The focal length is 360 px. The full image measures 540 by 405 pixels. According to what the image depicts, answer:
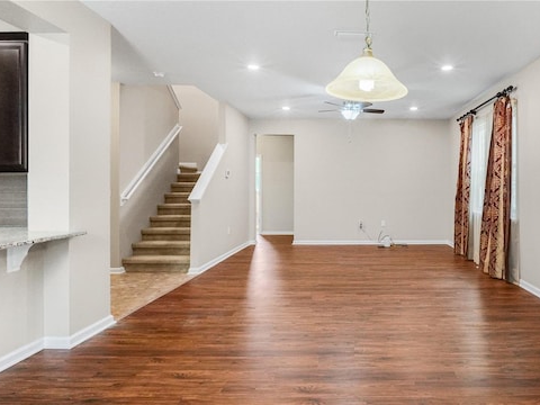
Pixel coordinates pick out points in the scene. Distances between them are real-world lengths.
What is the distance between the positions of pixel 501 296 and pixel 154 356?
361 cm

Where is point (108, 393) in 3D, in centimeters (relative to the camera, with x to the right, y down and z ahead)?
(-94, 111, 214)

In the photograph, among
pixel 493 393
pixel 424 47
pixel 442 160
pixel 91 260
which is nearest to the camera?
pixel 493 393

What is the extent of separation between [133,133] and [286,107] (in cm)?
264

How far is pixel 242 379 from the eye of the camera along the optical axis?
2.27 meters

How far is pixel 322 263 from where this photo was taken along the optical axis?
18.9 ft

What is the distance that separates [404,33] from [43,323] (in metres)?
3.85

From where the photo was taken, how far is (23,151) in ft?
8.79

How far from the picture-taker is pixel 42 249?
271 centimetres

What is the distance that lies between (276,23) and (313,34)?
1.36ft

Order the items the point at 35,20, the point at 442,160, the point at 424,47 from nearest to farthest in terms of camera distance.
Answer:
the point at 35,20
the point at 424,47
the point at 442,160

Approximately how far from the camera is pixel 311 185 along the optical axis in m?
7.72

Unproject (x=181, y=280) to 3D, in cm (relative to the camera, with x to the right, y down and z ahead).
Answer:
(-114, 102, 475)

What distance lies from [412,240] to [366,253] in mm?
1586

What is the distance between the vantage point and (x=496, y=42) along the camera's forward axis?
11.4ft

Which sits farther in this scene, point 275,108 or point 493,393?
point 275,108

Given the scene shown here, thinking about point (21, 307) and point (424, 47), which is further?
point (424, 47)

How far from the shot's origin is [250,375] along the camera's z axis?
232cm

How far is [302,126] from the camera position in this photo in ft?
25.2

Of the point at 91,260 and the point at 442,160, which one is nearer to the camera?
the point at 91,260

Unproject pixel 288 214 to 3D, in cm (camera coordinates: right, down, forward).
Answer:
(51, 32, 975)

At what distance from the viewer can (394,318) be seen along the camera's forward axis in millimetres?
3276

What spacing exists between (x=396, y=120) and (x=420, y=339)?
5.77 m
